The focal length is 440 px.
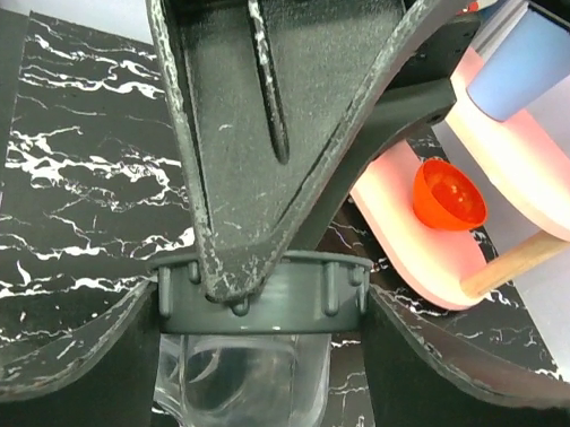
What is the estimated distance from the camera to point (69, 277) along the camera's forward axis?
1.228ft

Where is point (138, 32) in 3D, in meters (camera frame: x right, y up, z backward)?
(-0.206, 0.255, -0.623)

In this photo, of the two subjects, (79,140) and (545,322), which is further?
(545,322)

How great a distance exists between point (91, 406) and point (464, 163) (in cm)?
81.2

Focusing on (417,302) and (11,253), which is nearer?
(11,253)

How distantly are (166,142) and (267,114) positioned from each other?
1.452 feet

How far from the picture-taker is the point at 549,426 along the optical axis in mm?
48

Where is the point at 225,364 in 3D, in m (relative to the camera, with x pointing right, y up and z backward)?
(-0.016, -0.040, -0.115)

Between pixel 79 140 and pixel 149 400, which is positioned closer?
pixel 149 400

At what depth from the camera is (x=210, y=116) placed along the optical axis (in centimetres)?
10.8

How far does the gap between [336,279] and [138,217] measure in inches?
14.48

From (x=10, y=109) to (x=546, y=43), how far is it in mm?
543

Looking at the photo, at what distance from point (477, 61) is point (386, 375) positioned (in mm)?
581

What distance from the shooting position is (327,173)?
105 millimetres

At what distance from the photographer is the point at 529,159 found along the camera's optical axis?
49.6cm

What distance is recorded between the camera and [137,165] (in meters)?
0.483

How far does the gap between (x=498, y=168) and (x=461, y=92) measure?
11.7 cm

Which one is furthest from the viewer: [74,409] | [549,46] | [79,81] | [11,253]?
[79,81]

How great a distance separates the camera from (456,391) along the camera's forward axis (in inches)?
2.80

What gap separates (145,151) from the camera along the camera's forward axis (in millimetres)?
500

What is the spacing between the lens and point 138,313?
114 mm

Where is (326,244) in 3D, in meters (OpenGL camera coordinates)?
(0.051, -0.039, -0.551)

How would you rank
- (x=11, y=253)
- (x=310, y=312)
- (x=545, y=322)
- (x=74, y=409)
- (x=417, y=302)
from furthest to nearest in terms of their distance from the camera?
(x=545, y=322) → (x=417, y=302) → (x=11, y=253) → (x=310, y=312) → (x=74, y=409)
